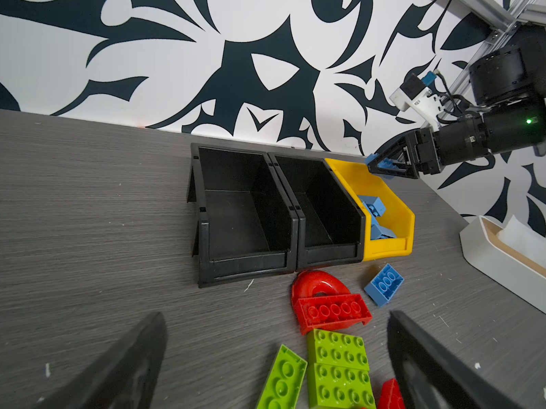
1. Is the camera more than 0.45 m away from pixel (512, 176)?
yes
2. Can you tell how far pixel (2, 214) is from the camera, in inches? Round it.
10
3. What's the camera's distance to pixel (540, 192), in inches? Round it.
22
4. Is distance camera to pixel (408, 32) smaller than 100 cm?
yes
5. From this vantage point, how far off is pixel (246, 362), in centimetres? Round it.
24
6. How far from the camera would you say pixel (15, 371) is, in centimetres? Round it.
19
